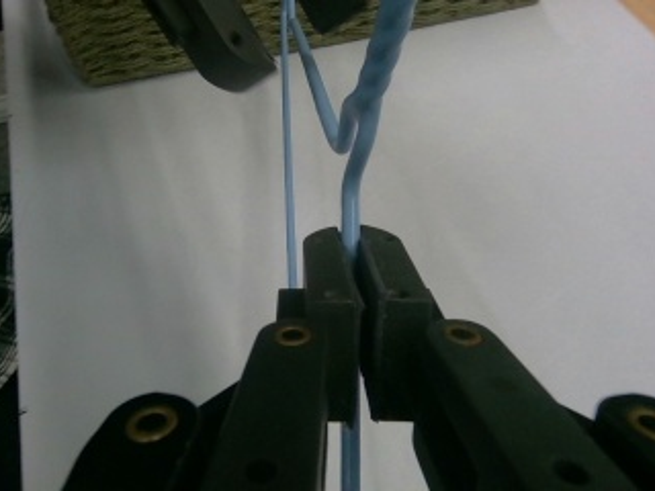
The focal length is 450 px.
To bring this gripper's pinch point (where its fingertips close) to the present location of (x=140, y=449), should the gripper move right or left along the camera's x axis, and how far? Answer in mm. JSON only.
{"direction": "left", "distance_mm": 25}

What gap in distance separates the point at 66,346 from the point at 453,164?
25.2 cm

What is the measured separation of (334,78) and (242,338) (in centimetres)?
19.9

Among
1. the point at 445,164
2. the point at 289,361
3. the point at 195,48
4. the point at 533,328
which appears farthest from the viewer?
the point at 445,164

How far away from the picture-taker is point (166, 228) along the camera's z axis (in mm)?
258

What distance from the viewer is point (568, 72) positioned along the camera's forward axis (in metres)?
0.34

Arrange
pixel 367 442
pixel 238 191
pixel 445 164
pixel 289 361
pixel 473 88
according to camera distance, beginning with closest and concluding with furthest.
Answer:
pixel 289 361 < pixel 367 442 < pixel 238 191 < pixel 445 164 < pixel 473 88

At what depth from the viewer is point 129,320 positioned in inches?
9.11

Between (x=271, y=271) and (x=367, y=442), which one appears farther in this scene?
(x=271, y=271)

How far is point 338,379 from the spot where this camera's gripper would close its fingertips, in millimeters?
38

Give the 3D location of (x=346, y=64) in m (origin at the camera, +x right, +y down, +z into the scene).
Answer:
(0.014, -0.134, 0.330)

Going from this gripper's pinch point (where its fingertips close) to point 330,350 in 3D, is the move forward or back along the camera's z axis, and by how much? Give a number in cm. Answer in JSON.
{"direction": "back", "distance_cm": 3.5}

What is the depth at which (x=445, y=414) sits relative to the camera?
6.5 cm

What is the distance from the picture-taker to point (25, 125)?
28.4 centimetres

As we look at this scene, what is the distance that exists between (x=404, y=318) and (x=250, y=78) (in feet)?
0.24

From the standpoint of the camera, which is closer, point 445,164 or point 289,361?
point 289,361

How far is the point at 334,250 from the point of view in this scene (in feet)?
0.32

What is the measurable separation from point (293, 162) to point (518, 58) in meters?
0.20

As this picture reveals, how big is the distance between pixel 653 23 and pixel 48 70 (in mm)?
497

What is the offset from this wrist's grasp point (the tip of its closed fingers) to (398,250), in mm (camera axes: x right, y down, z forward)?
(12, -7, -17)

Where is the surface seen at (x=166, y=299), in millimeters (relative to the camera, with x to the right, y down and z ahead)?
(-88, 30, 238)

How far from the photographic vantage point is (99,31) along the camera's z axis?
0.27m

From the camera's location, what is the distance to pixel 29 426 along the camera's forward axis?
20.4 centimetres

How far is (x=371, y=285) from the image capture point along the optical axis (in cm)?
8.5

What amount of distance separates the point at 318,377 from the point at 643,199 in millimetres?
311

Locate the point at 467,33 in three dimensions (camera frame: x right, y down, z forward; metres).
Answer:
(0.110, -0.167, 0.356)
